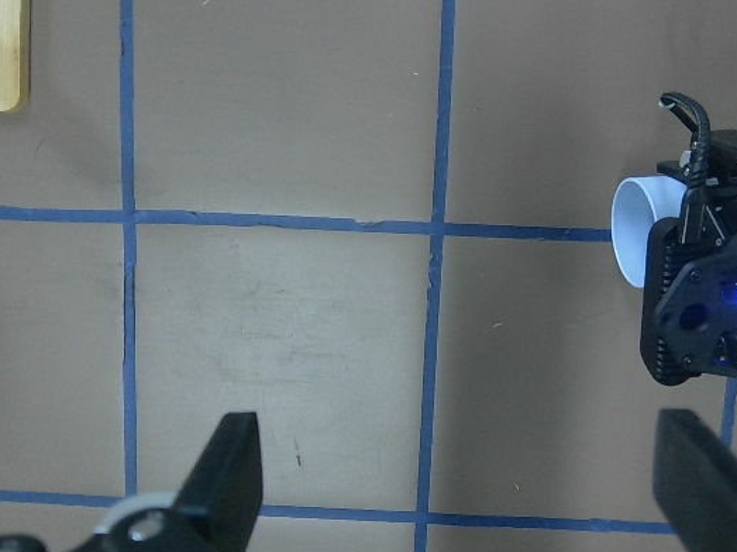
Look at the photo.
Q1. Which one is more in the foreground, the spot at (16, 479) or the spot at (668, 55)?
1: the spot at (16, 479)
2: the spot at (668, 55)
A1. 2

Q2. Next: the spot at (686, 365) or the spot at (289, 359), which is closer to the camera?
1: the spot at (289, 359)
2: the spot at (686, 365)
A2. 2

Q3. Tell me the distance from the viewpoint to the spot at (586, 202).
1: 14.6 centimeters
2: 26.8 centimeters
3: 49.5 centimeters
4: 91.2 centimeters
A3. 3

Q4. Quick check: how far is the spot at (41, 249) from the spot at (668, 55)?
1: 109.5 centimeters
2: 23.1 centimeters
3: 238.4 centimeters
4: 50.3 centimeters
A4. 4

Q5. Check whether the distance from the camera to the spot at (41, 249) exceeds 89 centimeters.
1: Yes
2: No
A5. 2

